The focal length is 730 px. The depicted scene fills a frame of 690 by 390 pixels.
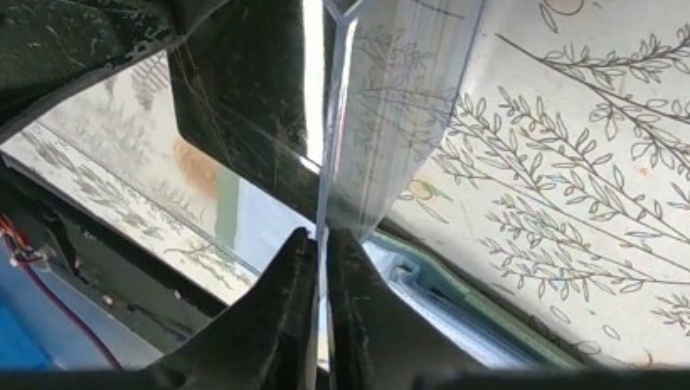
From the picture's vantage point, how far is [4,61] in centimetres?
13.6

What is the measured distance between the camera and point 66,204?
468 millimetres

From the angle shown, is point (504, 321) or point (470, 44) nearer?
point (470, 44)

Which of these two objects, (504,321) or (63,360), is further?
(63,360)

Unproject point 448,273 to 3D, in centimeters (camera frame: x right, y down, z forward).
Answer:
(3.4, 2.5, 24.1)

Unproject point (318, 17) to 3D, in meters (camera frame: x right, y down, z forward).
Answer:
(-0.004, -0.030, 0.122)

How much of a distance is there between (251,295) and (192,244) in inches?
10.57

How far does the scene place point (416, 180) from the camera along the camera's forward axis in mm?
221

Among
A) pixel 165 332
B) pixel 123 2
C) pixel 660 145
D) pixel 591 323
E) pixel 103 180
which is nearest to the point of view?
pixel 123 2

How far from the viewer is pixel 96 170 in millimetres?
379

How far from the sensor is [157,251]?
408 mm

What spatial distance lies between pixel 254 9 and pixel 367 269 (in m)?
0.052

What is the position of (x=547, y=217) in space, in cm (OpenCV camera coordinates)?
(5.5, 0.6, 19.9)

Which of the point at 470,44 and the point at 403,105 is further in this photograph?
the point at 470,44

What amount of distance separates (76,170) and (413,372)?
0.356 metres

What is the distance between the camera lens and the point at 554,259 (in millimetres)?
209

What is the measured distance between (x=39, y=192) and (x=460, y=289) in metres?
0.336

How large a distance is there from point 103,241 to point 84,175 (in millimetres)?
74

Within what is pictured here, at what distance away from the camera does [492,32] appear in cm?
16.6

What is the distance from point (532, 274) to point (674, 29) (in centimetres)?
9.8

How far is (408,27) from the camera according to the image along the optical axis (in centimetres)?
12.5

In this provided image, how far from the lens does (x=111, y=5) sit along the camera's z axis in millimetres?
138

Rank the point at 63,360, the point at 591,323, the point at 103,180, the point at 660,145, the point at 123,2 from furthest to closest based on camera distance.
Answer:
the point at 63,360 > the point at 103,180 > the point at 591,323 > the point at 660,145 > the point at 123,2
